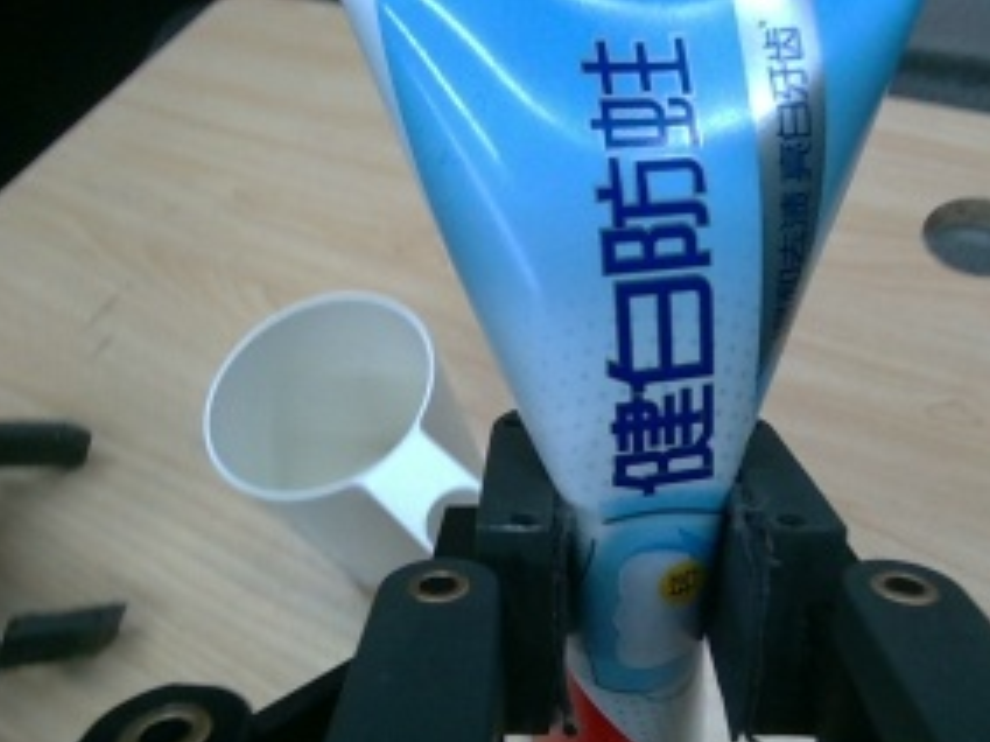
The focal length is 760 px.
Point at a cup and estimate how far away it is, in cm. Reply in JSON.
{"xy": [334, 428], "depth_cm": 29.6}
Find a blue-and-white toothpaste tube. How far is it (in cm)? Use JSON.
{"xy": [634, 127], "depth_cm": 6.9}
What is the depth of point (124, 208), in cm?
45.9
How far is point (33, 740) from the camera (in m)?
0.29
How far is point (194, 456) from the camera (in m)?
0.35
